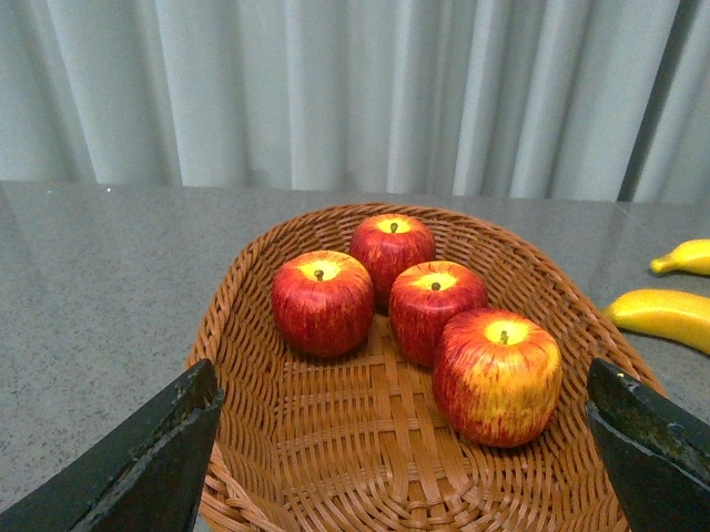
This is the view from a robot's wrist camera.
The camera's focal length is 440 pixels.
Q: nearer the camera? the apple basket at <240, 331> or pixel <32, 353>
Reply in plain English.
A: Weighing the apple basket at <240, 331> against pixel <32, 353> for camera distance, the nearer is the apple basket at <240, 331>.
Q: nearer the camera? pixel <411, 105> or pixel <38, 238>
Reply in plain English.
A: Weighing pixel <411, 105> against pixel <38, 238> for camera distance, the nearer is pixel <38, 238>.
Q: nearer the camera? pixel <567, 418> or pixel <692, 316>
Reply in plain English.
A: Weighing pixel <567, 418> against pixel <692, 316> for camera distance, the nearer is pixel <567, 418>.
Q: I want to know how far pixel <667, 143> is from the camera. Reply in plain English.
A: Pixel <667, 143> lies at roughly 60.3 cm from the camera.
